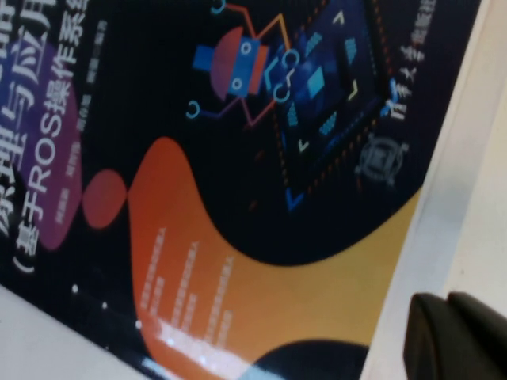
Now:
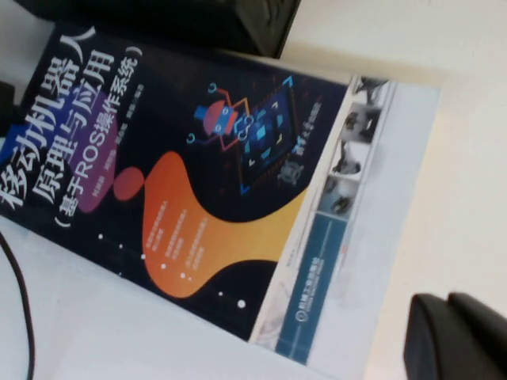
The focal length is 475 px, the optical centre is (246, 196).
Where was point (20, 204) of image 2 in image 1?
out of view
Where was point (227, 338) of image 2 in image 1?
out of view
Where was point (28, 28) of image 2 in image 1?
out of view
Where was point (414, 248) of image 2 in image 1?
[478, 268]
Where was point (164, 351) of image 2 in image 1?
out of view
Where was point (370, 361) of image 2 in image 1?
out of view
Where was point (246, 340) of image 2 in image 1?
out of view
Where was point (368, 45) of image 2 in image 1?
out of view
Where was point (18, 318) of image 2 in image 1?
out of view
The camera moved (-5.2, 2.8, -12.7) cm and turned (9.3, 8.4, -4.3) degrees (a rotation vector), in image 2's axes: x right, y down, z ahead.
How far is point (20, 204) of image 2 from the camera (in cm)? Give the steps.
Match in image 1: out of view, so can't triangulate
Depth by eye ≈ 34.5 cm
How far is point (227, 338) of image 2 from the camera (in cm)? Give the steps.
Match in image 1: out of view, so can't triangulate
Depth by eye ≈ 32.9 cm
